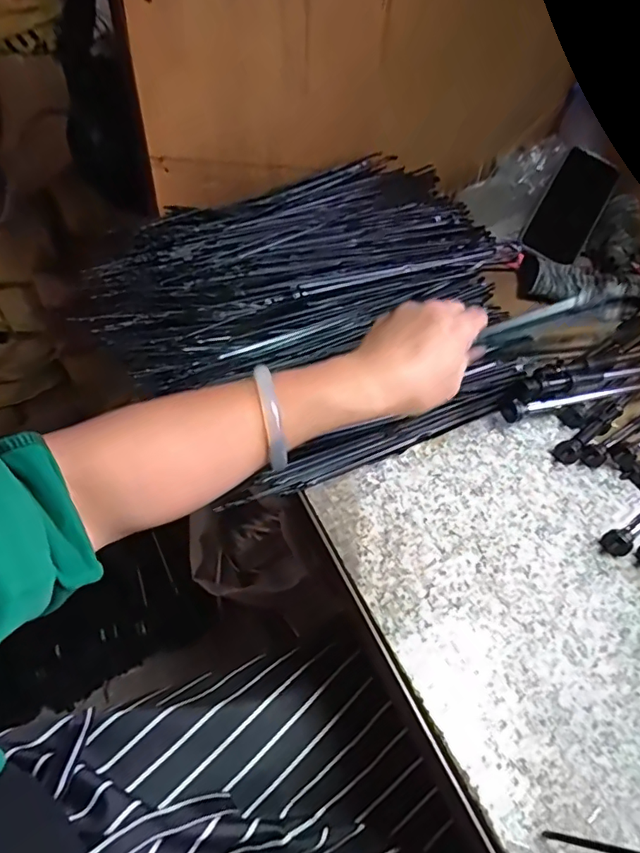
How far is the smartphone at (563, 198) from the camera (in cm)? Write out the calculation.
Opposite edges: (599, 157), (543, 257)
Actual span parallel to the image plane ≈ 14.3 cm
Span in the image = √((599 − 543)² + (257 − 157)²) = 115 px
Focal length ≈ 510 px
Depth = focal length × actual span ÷ span in the image = 510 × 14.3 ÷ 115 = 63.4 cm
